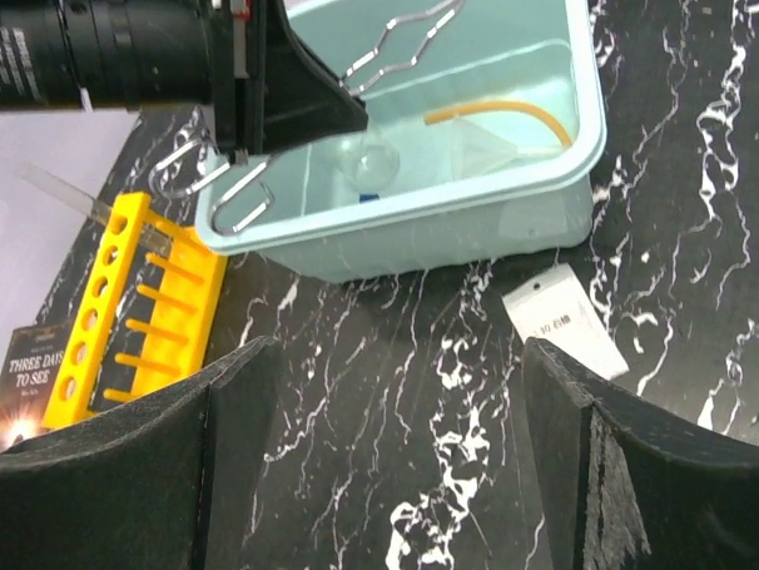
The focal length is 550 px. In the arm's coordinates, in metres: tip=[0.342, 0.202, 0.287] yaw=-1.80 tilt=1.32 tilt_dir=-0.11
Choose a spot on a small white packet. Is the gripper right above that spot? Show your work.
Small white packet: pixel (549, 305)
Going straight down, the gripper lands at: (577, 456)
Error right in the image: about -0.006 m
Error up in the image: about 0.110 m
Image right, in the arm's axes = (cos(yaw), sin(yaw)) = (cos(-1.80), sin(-1.80)) = (-0.227, -0.974)
Image up, in the arm's axes = (-sin(yaw), cos(yaw)) = (0.974, -0.227)
Move = error right * image right + error up * image up = -0.006 * (-0.227, -0.974) + 0.110 * (0.974, -0.227) = (0.109, -0.019) m
Target = tip + move = (0.342, 0.202) + (0.109, -0.019) = (0.451, 0.183) m
Distance to move = sqrt(0.109^2 + (-0.019)^2) = 0.111 m
Lined up (within 0.02 m)? 0.111 >= 0.02, so no
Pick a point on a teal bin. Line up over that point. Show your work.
Teal bin: pixel (486, 194)
Going straight down, the gripper lands at: (577, 456)
Error right in the image: about -0.008 m
Error up in the image: about 0.127 m
Image right, in the arm's axes = (cos(yaw), sin(yaw)) = (cos(-1.80), sin(-1.80)) = (-0.227, -0.974)
Image up, in the arm's axes = (-sin(yaw), cos(yaw)) = (0.974, -0.227)
Move = error right * image right + error up * image up = -0.008 * (-0.227, -0.974) + 0.127 * (0.974, -0.227) = (0.126, -0.021) m
Target = tip + move = (0.342, 0.202) + (0.126, -0.021) = (0.468, 0.181) m
Distance to move = sqrt(0.126^2 + (-0.021)^2) = 0.128 m
Lined up to begin with (within 0.02 m)? 0.128 >= 0.02, so no
